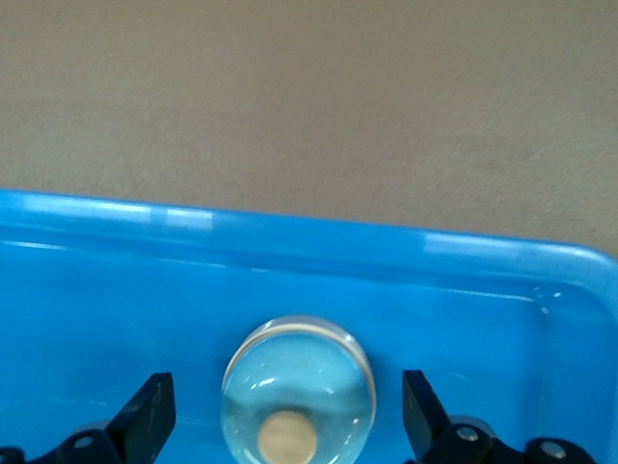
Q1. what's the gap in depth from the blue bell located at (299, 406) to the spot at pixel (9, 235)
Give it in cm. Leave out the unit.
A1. 4.3

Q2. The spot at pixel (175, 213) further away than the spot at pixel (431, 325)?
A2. No

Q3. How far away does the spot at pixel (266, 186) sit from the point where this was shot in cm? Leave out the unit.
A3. 17.1

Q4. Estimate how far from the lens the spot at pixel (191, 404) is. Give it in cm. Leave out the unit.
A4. 17.5

